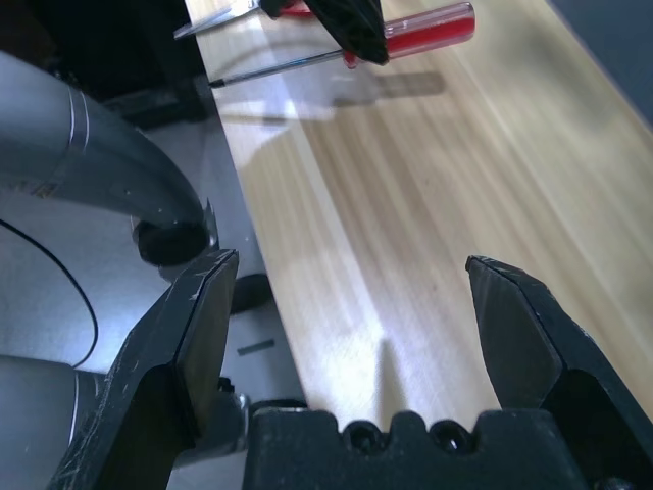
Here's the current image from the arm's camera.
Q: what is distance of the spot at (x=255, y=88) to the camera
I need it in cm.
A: 31 centimeters.
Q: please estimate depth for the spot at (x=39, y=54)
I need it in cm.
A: 109 centimeters.
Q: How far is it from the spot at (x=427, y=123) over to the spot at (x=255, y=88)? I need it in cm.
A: 13 centimeters.
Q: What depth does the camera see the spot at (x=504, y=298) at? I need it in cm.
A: 10 centimeters.
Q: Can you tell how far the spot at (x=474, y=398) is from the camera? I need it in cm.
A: 23 centimeters.
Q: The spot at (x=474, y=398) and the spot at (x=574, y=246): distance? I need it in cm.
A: 12 centimeters.
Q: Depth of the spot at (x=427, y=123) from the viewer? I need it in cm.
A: 29 centimeters.
